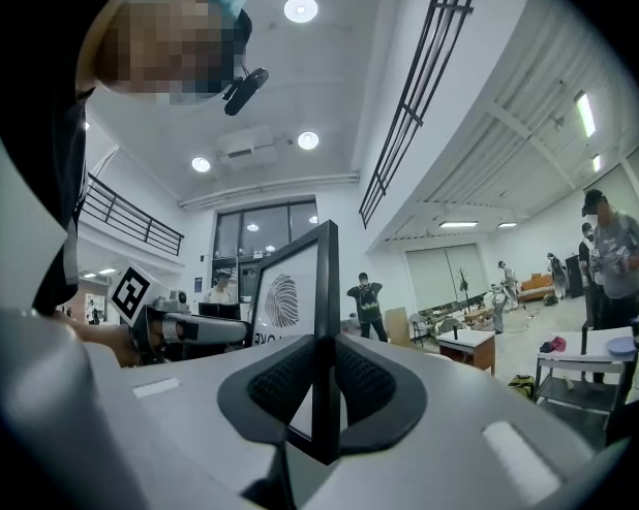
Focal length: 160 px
The depth of the point at column 427, row 325 is 3.33 m.
The depth of the point at column 270, row 157 is 4.09 m.
The depth of the point at column 194, row 211 is 5.01 m.
